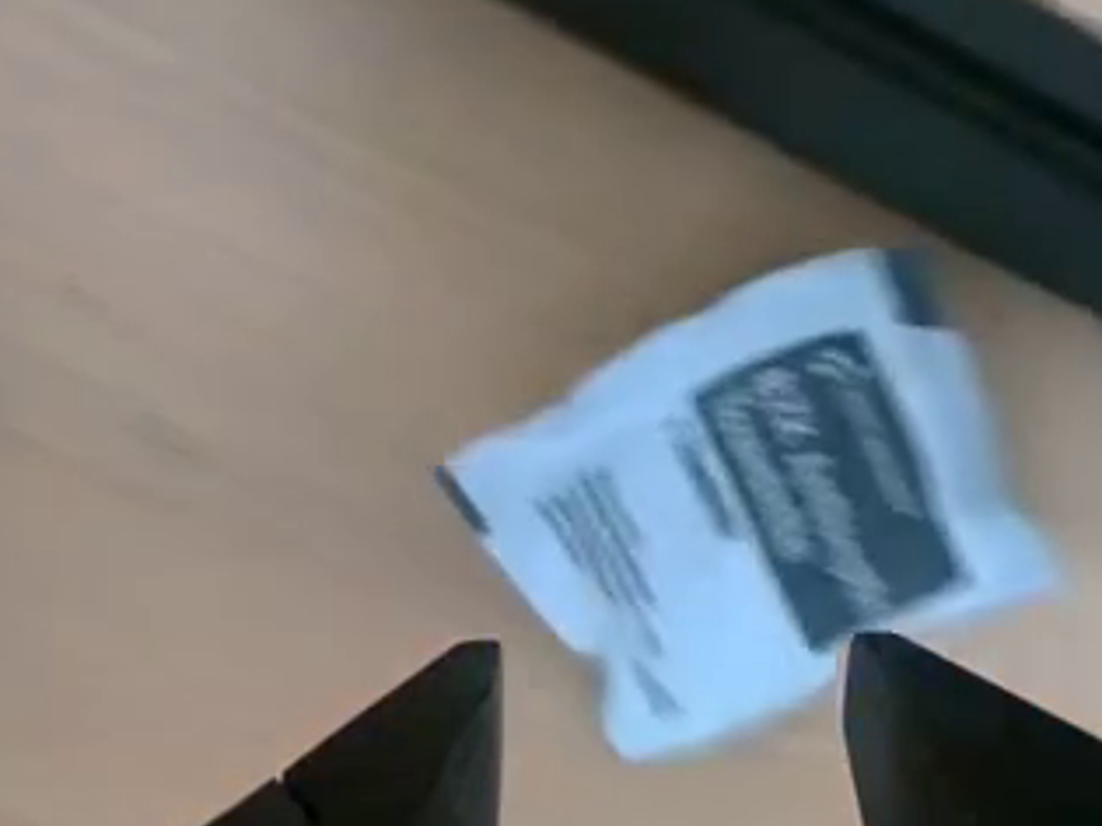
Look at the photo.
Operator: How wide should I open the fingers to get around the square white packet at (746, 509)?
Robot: about 5.4 centimetres
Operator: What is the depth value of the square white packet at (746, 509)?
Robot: about 12.4 centimetres
